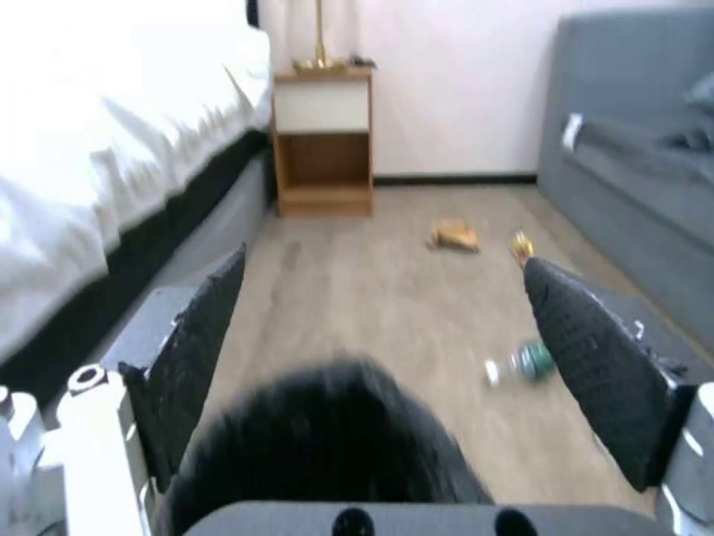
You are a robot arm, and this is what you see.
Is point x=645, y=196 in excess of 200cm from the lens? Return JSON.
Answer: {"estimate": false}
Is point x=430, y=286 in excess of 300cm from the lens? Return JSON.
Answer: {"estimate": false}
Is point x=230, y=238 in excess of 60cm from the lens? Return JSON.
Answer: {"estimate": true}
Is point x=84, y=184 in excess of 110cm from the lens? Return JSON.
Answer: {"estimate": false}
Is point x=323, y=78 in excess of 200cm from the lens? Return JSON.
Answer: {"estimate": false}
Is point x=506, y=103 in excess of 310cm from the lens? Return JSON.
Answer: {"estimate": false}
